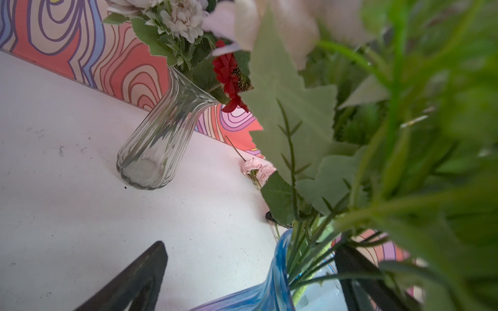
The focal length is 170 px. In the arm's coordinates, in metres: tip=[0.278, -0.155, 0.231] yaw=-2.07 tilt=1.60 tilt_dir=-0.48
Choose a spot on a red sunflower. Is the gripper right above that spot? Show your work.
Red sunflower: pixel (229, 78)
Spot straight below the gripper: below the image
Error right in the image ≈ -0.064 m
Error up in the image ≈ 0.132 m
Image right, in the arm's axes = (cos(yaw), sin(yaw)) = (cos(-2.07), sin(-2.07)) = (-0.479, -0.878)
Image up, in the arm's axes = (-sin(yaw), cos(yaw)) = (0.878, -0.479)
Move = error right × image right + error up × image up = -0.064 × (-0.479, -0.878) + 0.132 × (0.878, -0.479) = (0.147, -0.007) m
Target = tip + move = (0.278, -0.155) + (0.147, -0.007) = (0.425, -0.162) m
Distance to move = √(0.147² + (-0.007)²) = 0.147 m
Lined up (within 0.02 m)? 0.147 ≥ 0.02, so no
